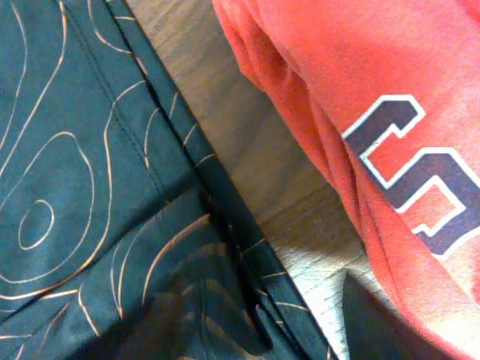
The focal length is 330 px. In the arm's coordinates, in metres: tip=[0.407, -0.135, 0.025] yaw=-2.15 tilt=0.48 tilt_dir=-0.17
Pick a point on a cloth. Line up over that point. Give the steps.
Cloth: at (423, 90)
Spot straight below the gripper: (277, 266)
Offset right in the picture ≈ 0.047 m
Offset up in the picture ≈ 0.060 m
Picture right, in the arm's axes = (cos(yaw), sin(yaw)) = (cos(-2.15), sin(-2.15)) = (-0.547, -0.837)
Picture up, in the arm's axes = (-sin(yaw), cos(yaw)) = (0.837, -0.547)
Move = offset right × picture right + offset up × picture up = 0.047 × (-0.547, -0.837) + 0.060 × (0.837, -0.547) = (0.025, -0.072) m
Goal = tip + move = (0.407, -0.135) + (0.025, -0.072) = (0.432, -0.207) m
Distance to move = √(0.025² + (-0.072)²) = 0.076 m
Lined up before the move (within 0.02 m)? 0.076 ≥ 0.02, so no
